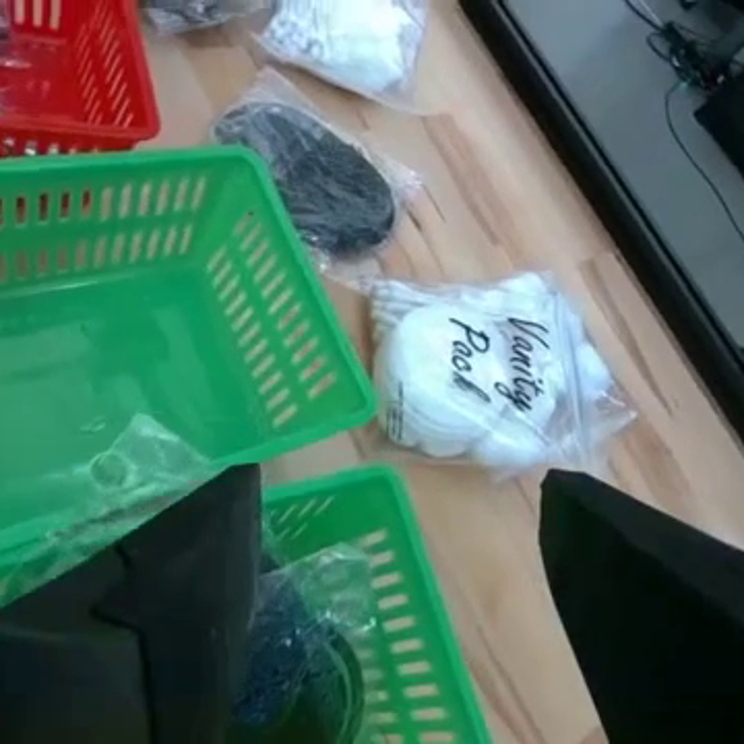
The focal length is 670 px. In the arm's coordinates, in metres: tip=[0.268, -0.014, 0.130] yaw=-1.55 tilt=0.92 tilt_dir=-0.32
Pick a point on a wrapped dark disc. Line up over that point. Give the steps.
Wrapped dark disc: at (298, 645)
Going straight down, the gripper lands at: (189, 613)
Gap right in the image ~ 0.020 m
Gap up in the image ~ -0.013 m
Image right, in the arm's axes = (cos(yaw), sin(yaw)) = (cos(-1.55), sin(-1.55)) = (0.021, -1.000)
Image up, in the arm's axes = (-sin(yaw), cos(yaw)) = (1.000, 0.021)
Move = gap right * image right + gap up * image up = 0.020 * (0.021, -1.000) + (-0.013) * (1.000, 0.021) = (-0.013, -0.020) m
Target = tip + move = (0.268, -0.014) + (-0.013, -0.020) = (0.255, -0.034) m
Distance to move = sqrt((-0.013)**2 + (-0.020)**2) = 0.024 m
Lined up already (within 0.02 m)? 0.024 >= 0.02, so no
